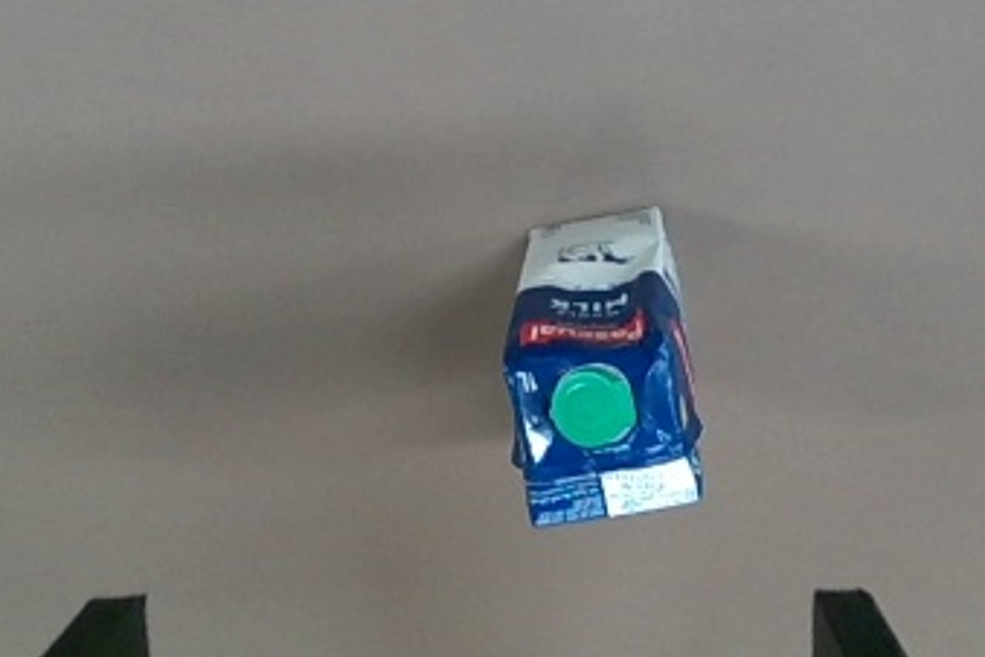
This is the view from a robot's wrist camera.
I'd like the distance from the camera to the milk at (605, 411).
The milk at (605, 411) sits about 44.3 centimeters away.
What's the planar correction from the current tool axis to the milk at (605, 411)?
Move the gripper 3.3 centimeters to the right and 5.5 centimeters down.
